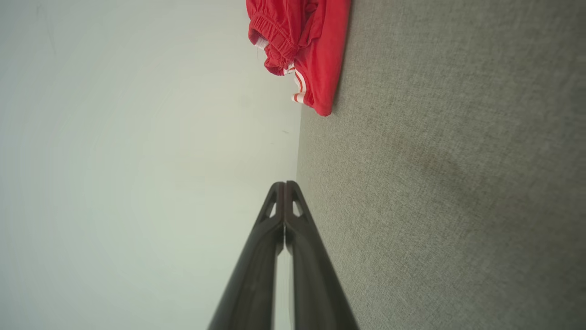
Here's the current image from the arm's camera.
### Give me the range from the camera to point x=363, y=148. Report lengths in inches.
6.5in

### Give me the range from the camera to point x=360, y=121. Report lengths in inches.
6.7in

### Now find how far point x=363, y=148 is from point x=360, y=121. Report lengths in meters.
0.022m

